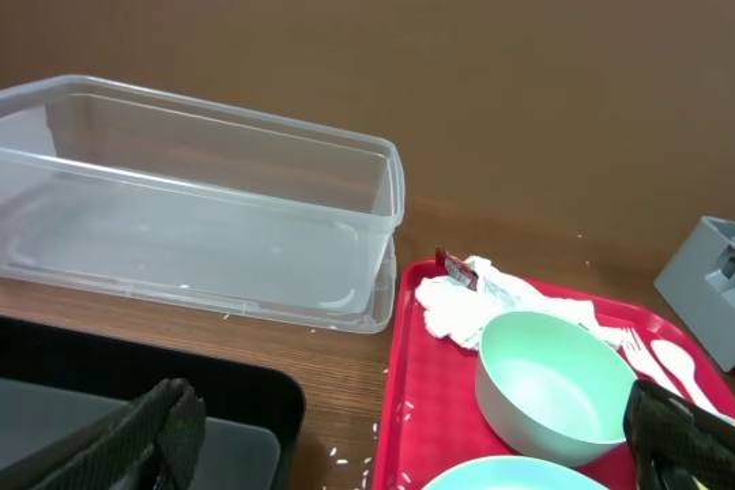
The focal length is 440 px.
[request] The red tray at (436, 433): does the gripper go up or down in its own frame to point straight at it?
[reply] down
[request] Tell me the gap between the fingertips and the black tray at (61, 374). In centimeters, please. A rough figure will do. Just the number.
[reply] 26
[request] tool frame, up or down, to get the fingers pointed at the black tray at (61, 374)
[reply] down
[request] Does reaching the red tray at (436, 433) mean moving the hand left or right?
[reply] right
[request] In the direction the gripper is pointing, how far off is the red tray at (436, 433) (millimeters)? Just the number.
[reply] 136
